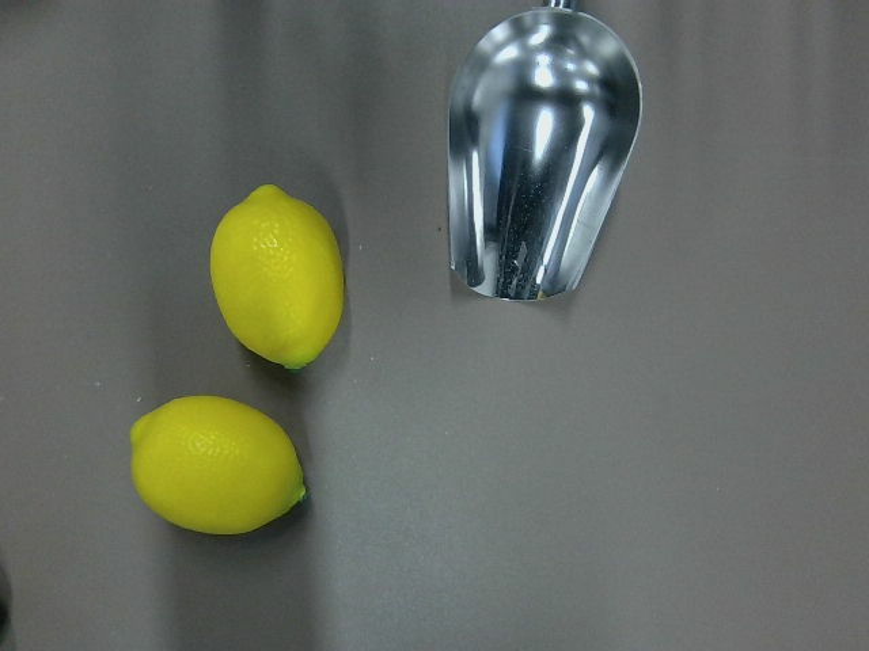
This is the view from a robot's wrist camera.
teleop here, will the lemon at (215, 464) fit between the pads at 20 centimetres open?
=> Yes.
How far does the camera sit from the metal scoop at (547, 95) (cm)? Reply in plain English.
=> The range from the camera to the metal scoop at (547, 95) is 31.8 centimetres.
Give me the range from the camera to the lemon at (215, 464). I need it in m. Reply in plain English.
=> The lemon at (215, 464) sits 0.308 metres from the camera.
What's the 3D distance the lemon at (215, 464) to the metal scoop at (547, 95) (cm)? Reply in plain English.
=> distance from the lemon at (215, 464) to the metal scoop at (547, 95) is roughly 24.8 centimetres
